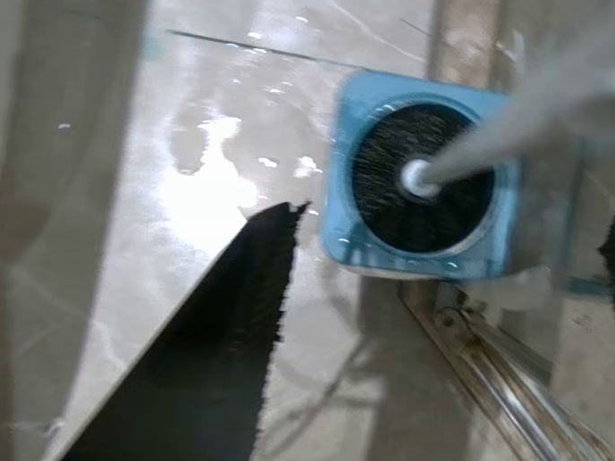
### In three-dimensional space, how far apart are the spot at 508,29 and the spot at 310,335? Use inches. Answer in JSON.
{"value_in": 11.0}

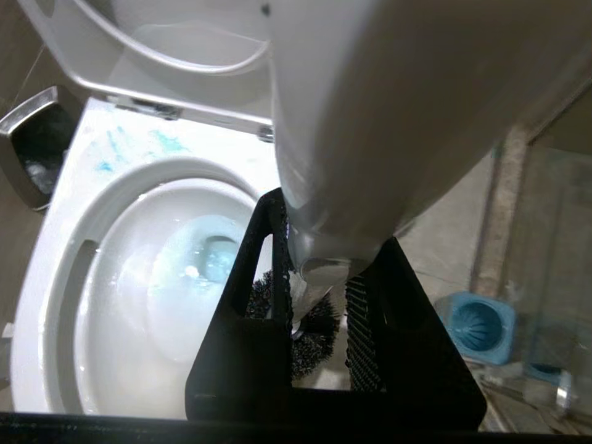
### In three-dimensional space, how far apart are the spot at 55,383 and the spot at 238,22? Use inches. Answer in JSON.
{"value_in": 18.6}

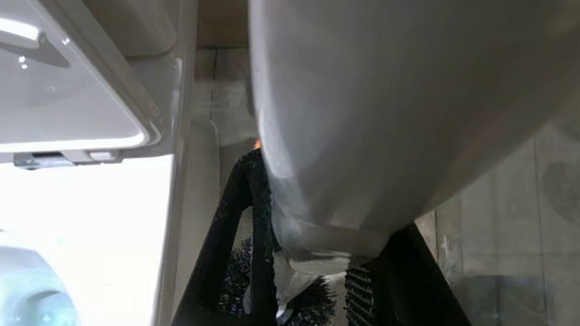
### In three-dimensional space, how far apart are the spot at 551,273 and the spot at 204,168? Use inches. Answer in JSON.
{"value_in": 22.5}

